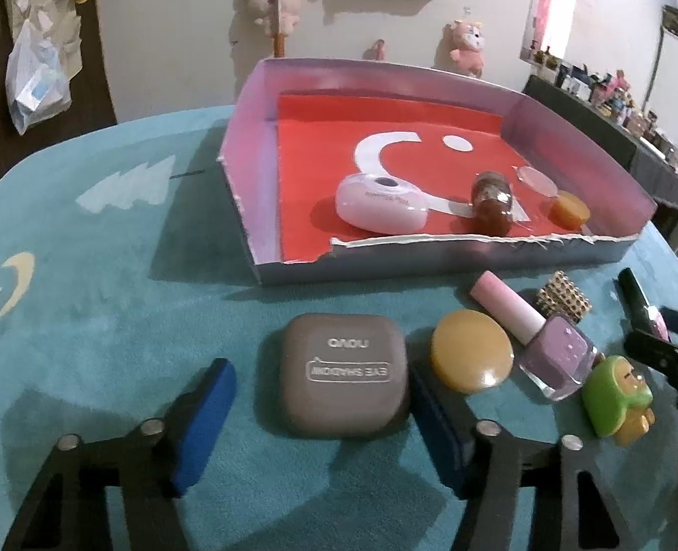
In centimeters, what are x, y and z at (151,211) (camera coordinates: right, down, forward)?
(-12.6, -4.4, 18.0)

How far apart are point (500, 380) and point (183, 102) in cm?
132.0

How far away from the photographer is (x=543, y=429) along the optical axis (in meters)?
0.108

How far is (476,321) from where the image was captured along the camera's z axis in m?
0.126

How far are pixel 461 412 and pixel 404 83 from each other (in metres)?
0.308

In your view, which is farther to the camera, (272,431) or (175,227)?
(175,227)

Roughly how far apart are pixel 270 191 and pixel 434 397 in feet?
0.522

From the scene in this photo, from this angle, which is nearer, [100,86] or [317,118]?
[317,118]

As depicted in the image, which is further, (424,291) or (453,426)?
(424,291)

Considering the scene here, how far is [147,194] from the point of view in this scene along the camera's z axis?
0.194 metres

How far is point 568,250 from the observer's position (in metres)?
0.153

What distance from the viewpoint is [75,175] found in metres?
0.217

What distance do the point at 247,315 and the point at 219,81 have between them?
46.80 inches

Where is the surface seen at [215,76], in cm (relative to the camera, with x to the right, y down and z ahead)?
(-45.2, -76.0, 94.0)

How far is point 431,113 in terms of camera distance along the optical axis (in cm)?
29.3

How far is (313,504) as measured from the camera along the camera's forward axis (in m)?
0.087

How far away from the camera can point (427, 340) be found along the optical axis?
0.448ft

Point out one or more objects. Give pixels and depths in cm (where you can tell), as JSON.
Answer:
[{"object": "plastic bag", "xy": [35, 83]}, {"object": "brown case", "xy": [345, 380], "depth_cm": 10.3}]
